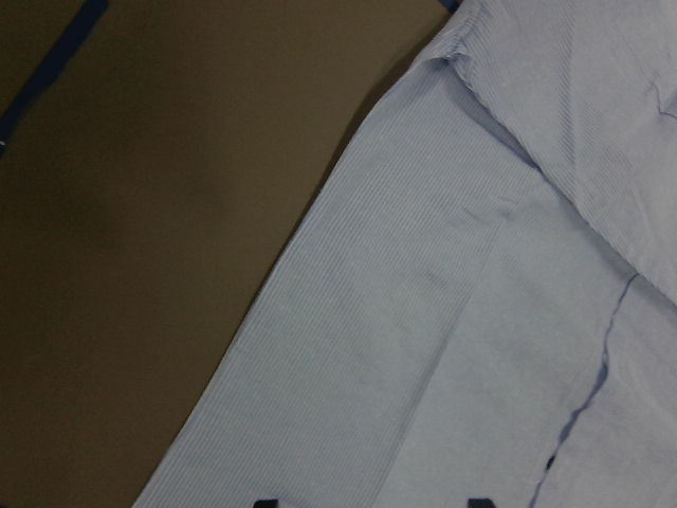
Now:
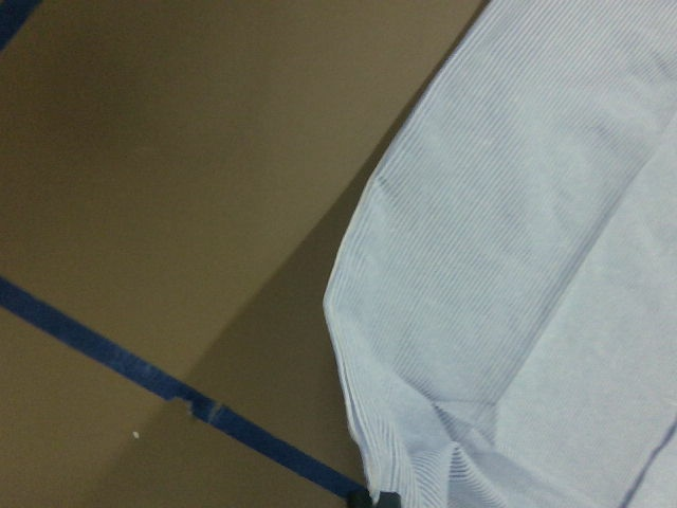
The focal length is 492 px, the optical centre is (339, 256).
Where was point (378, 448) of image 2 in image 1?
out of view
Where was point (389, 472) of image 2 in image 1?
out of view
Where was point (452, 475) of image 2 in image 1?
out of view
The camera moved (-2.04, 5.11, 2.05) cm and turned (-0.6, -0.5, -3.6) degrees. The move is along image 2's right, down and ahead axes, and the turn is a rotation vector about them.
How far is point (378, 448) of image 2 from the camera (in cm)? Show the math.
In image 1: out of view, so can't triangulate
Depth by eye ≈ 18.8 cm
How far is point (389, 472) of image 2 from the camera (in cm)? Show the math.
In image 1: out of view, so can't triangulate
Depth by eye ≈ 18.5 cm
